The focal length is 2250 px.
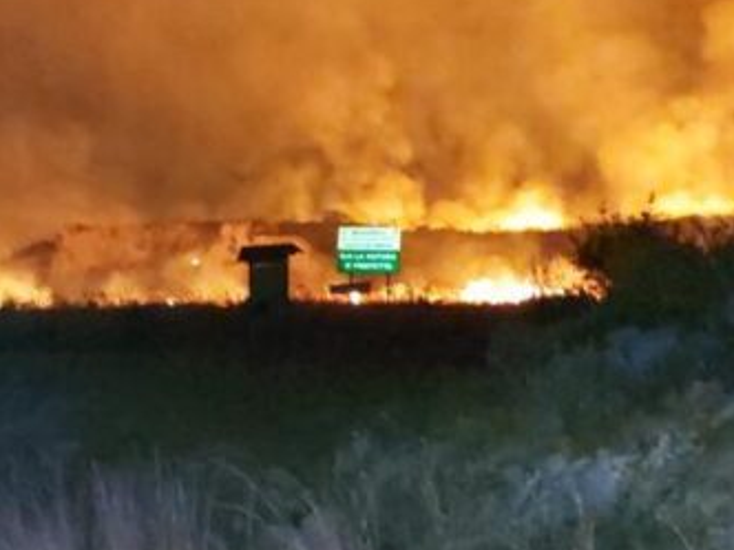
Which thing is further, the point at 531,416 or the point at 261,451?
the point at 261,451

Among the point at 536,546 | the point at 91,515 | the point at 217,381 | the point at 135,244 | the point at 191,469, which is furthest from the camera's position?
the point at 135,244

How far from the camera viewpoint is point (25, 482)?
19781 mm

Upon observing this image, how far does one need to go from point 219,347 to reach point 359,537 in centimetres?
1706

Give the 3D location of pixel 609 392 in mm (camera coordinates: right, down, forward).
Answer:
(1742, 846, 16333)

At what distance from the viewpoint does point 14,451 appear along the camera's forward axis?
2422cm

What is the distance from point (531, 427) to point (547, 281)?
42.2 feet

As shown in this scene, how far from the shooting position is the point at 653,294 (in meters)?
18.3

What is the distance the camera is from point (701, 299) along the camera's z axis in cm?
1762

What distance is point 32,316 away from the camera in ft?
130

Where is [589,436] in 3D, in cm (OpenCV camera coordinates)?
(153, 112, 1565)

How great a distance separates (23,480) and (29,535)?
4876 millimetres

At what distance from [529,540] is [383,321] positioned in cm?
1559

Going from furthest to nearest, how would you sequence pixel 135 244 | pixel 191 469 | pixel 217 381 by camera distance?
pixel 135 244 > pixel 217 381 > pixel 191 469

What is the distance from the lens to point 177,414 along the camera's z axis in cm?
2597

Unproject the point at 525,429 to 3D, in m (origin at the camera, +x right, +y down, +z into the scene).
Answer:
(1.15, 1.13, 16.46)

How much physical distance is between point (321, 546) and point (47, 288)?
39.3 metres

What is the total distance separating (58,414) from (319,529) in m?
15.3

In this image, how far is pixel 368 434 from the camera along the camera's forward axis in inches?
761

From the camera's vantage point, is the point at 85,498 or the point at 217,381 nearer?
the point at 85,498

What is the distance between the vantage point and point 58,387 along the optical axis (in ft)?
102

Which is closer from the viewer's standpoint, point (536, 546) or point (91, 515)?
point (536, 546)

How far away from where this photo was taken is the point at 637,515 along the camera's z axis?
1390 cm
